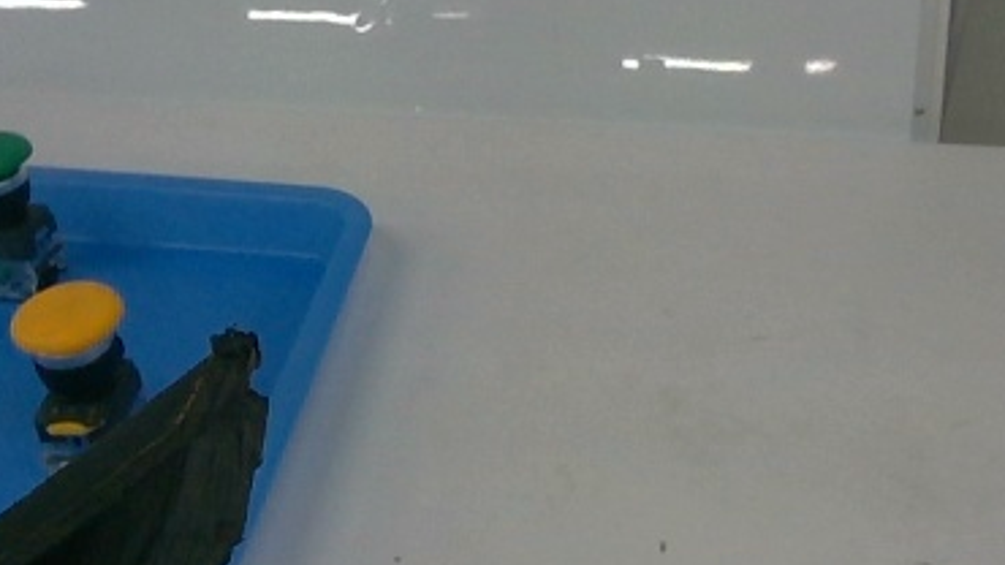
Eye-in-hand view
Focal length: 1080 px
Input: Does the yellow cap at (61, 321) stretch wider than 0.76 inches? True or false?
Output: true
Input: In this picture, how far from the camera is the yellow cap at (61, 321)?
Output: 15.5 inches
